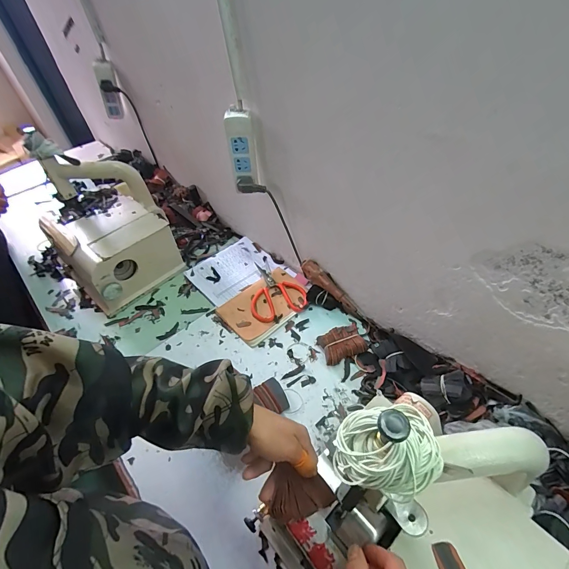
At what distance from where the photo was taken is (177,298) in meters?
0.847

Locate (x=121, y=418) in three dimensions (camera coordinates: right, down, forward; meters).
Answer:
(-0.170, 0.140, 0.348)

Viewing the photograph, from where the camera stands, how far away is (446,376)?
1.911ft

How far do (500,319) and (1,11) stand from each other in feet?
8.739

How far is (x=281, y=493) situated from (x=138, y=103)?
1032 millimetres

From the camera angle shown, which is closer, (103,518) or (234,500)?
(103,518)

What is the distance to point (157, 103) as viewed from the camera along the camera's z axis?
36.09 inches

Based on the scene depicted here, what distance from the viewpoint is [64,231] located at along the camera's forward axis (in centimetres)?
84.5

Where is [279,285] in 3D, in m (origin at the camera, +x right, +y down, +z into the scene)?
(-0.011, 0.002, 0.814)

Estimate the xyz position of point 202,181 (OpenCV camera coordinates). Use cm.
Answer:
(-31.8, -39.9, 129.2)

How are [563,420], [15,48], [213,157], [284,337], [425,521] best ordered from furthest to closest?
1. [15,48]
2. [213,157]
3. [284,337]
4. [563,420]
5. [425,521]

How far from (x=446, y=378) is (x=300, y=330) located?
0.305m

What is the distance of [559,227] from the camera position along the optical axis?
1.230 feet

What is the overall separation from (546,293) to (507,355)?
140 millimetres

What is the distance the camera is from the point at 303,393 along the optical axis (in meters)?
0.648

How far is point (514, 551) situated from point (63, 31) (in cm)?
159.7

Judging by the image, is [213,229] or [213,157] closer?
[213,229]

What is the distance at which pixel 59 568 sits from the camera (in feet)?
0.763

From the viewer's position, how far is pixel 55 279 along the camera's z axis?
928 millimetres

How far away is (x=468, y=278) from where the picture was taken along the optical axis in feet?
1.607

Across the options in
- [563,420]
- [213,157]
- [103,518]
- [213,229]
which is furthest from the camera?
[213,157]

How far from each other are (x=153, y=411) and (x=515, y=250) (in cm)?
46.4

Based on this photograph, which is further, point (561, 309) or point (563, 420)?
point (563, 420)
